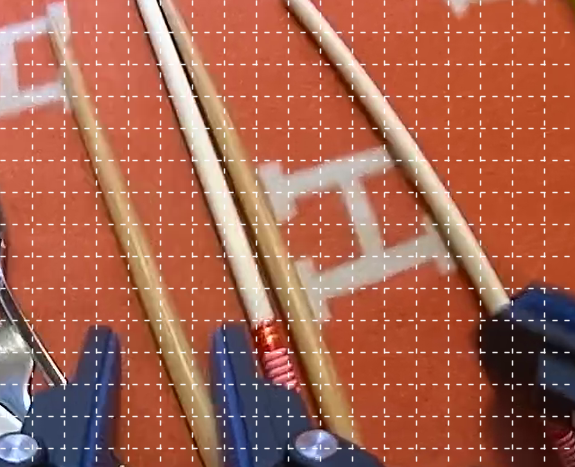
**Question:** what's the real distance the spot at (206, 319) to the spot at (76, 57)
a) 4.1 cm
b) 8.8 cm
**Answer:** b

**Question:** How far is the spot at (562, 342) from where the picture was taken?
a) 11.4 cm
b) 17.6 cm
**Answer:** a

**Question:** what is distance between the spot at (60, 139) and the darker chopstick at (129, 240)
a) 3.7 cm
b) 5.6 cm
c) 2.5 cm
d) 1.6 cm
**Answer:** a

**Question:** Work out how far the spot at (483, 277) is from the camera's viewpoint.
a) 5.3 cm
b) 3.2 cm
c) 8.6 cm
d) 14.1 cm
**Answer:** d

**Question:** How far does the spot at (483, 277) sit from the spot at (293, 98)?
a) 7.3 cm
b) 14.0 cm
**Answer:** a

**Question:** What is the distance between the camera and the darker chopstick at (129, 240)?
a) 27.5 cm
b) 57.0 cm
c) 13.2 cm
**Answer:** c

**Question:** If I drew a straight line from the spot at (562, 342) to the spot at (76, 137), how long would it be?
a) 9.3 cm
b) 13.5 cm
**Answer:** b

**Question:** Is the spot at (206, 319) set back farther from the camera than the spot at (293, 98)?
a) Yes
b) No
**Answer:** b

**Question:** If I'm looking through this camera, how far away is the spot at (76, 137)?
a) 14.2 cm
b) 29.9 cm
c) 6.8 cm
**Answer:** a

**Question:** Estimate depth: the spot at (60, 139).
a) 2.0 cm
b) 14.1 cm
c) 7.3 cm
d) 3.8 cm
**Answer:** b

